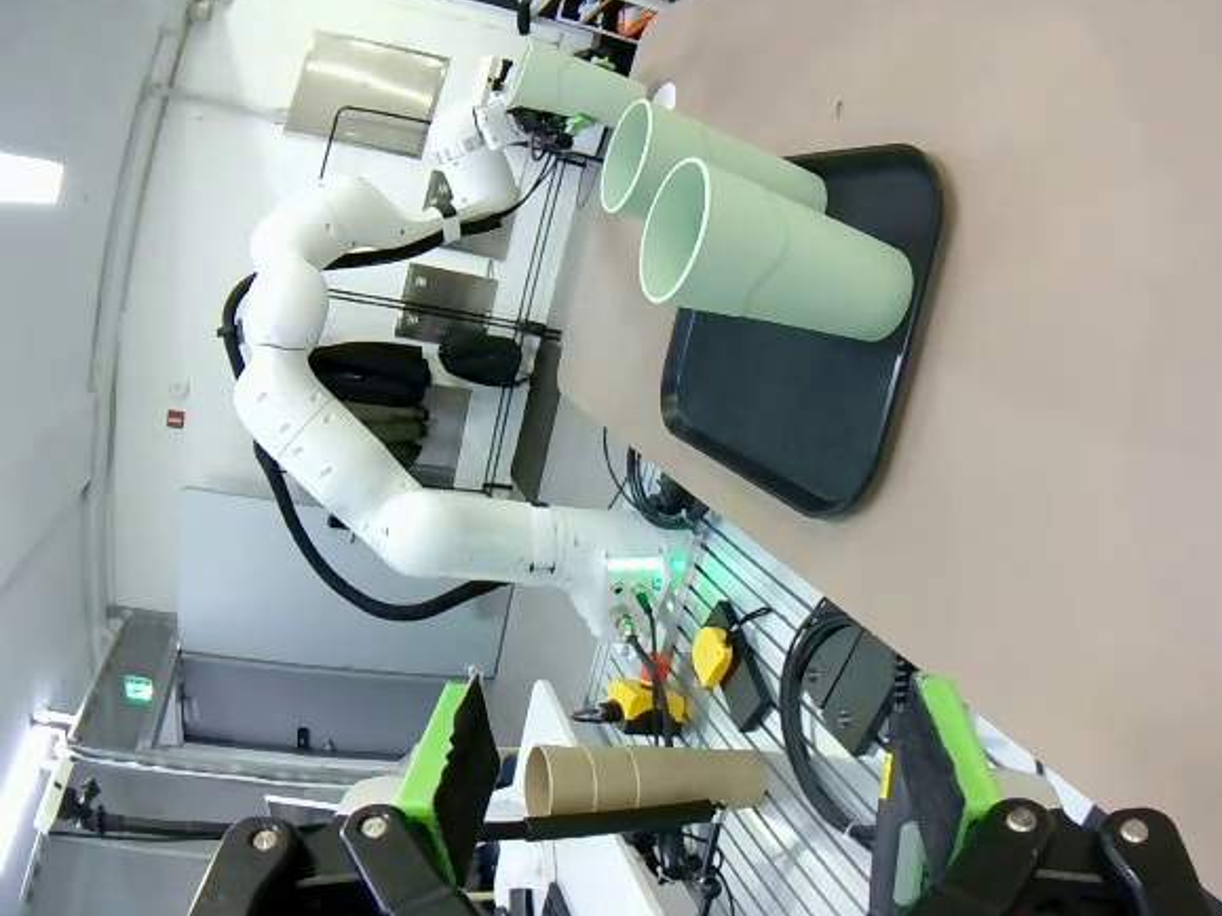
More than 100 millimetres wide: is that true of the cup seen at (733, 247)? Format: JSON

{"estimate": false}

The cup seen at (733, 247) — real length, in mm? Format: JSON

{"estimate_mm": 170}

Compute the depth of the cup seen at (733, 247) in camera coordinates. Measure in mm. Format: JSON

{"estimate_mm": 398}

